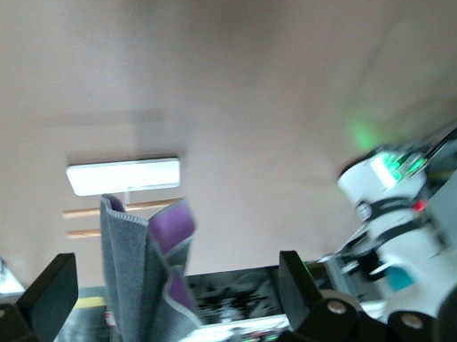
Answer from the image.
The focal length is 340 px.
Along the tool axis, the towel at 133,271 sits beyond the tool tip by 0.045 m.
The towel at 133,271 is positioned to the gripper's left.
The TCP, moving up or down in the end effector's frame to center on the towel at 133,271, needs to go 0.033 m down.
